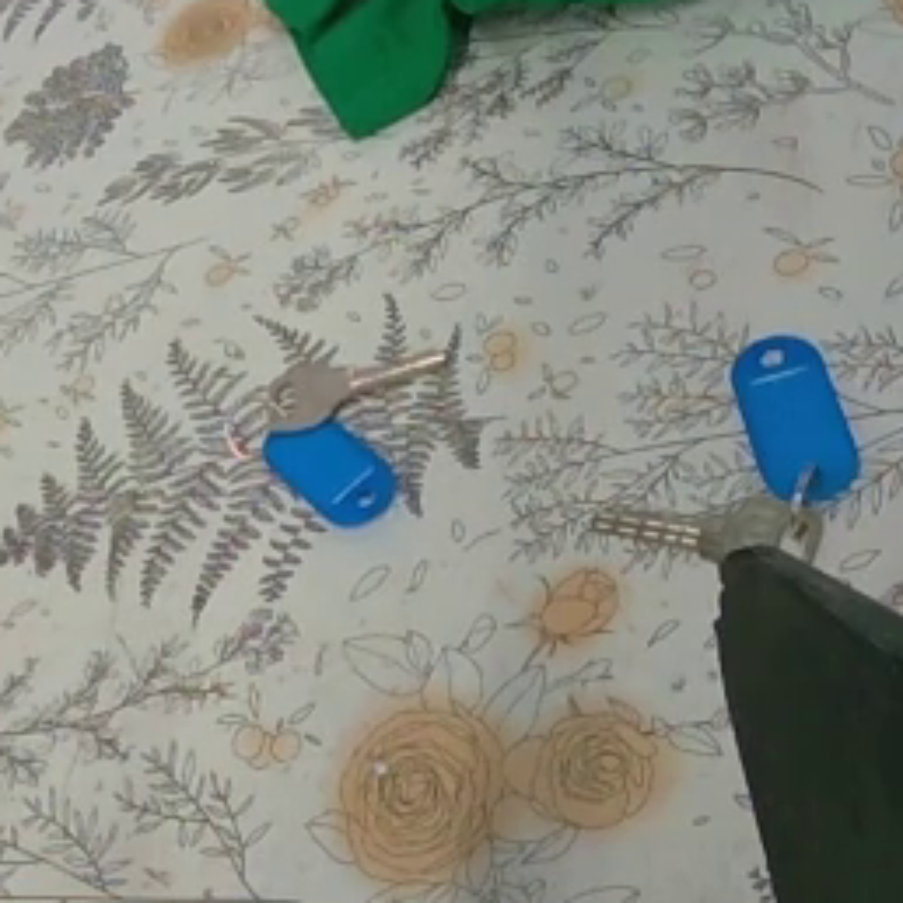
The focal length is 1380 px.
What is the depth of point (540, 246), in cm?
38.8
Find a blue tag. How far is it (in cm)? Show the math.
Position in the image: (782, 379)
Edge pixels: (750, 435), (840, 405)
Size in the image = sqrt((840 - 750)**2 + (435 - 405)**2) = 95 px
Actual size ~ 2.1 cm
Depth = focal length * actual size / size in the image = 1380 * 2.1 / 95 = 30.5 cm
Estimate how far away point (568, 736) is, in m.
0.306
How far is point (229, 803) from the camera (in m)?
0.333
